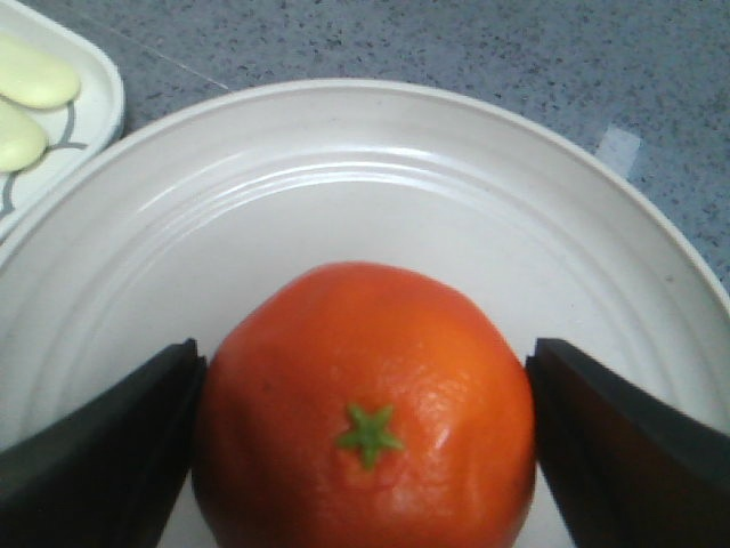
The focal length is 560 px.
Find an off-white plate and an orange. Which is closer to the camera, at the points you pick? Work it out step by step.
Off-white plate: pixel (259, 185), depth ≈ 16.7 cm
Orange: pixel (366, 416), depth ≈ 8.5 cm
Depths: 8.5 < 16.7
Closer to the camera: orange
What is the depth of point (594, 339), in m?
0.162
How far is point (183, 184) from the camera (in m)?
0.157
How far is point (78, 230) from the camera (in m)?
0.145
